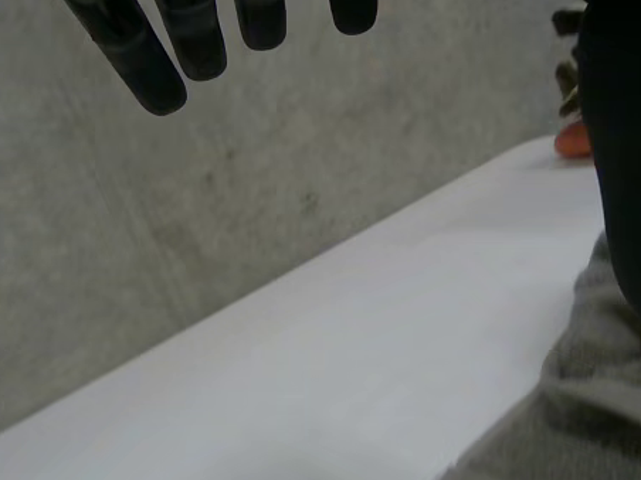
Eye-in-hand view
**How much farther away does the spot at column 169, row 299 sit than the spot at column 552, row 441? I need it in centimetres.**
41.1 cm.

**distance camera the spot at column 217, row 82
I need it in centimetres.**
66.1 cm.

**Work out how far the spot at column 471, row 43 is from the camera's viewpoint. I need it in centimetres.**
86.7 cm.

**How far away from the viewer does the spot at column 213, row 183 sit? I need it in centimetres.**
66.8 cm.

